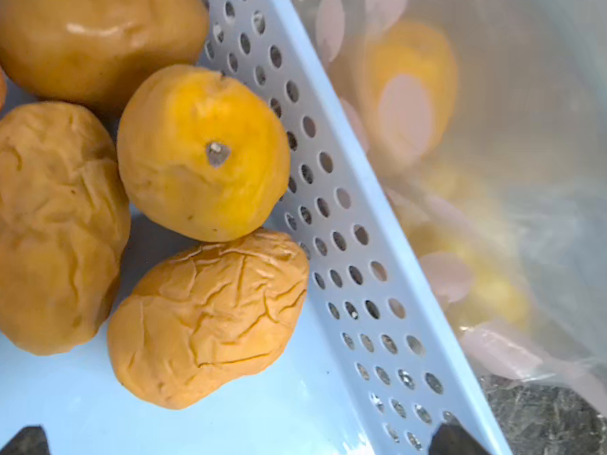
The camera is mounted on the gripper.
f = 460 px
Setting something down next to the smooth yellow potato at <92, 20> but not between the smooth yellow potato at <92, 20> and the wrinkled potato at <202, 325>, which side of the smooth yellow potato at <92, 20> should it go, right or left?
left
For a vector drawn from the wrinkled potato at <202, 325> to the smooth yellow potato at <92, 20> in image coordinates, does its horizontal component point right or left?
left
